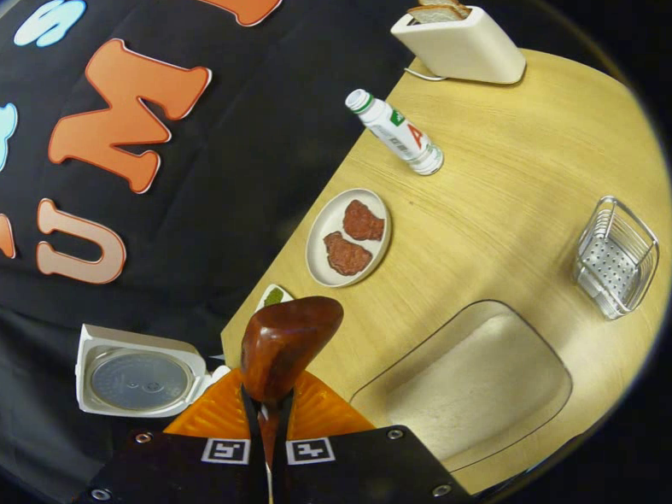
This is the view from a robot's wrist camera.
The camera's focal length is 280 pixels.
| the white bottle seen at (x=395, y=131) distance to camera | 36.7 centimetres |
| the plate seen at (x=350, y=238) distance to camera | 55.7 centimetres |
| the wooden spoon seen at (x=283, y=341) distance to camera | 8.0 centimetres |
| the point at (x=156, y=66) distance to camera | 36.2 centimetres |
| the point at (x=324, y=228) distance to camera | 61.9 centimetres |
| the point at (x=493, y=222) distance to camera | 34.8 centimetres |
